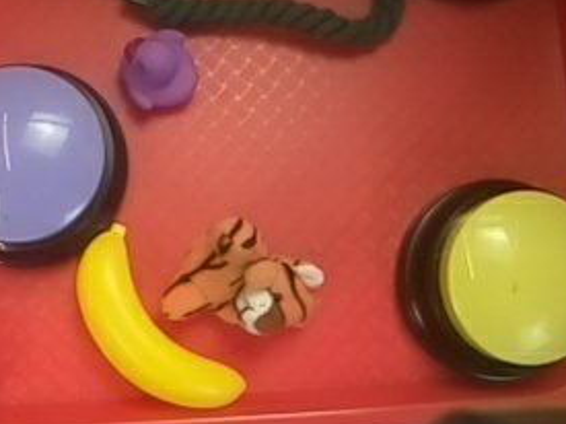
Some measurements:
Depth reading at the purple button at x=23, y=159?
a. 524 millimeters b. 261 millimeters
b
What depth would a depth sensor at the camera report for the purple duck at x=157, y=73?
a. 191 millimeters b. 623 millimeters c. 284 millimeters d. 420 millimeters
c
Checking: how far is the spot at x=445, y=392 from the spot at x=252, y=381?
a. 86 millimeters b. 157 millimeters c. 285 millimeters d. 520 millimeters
a
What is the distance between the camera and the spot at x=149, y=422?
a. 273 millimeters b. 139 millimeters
a
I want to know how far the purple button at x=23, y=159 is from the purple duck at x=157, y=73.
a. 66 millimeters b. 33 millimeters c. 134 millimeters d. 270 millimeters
a
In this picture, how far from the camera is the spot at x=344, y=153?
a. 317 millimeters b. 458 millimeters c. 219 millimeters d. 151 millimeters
a
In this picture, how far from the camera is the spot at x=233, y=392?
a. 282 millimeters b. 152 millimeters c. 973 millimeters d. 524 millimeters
a
